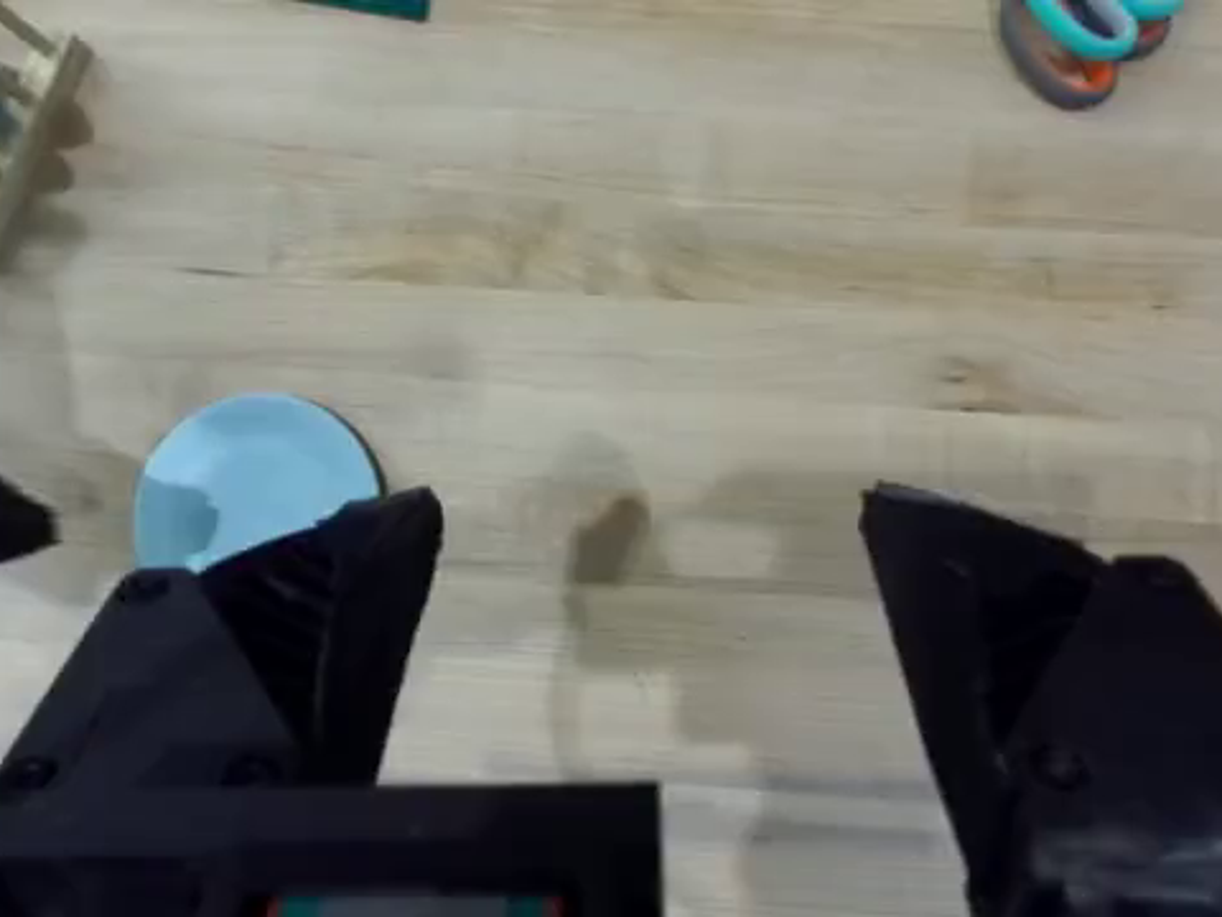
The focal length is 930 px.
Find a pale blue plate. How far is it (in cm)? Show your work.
Position in the image: (263, 462)
Edge pixels: (133, 516), (350, 429)
Span in the image = √((350 − 133)² + (516 − 429)²) = 234 px
Physical span ≈ 10.8 cm
Depth = focal length × physical span / span in the image = 930 × 10.8 / 234 = 42.9 cm
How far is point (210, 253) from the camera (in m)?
0.452
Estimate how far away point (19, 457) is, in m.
0.443
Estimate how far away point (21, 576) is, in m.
0.437
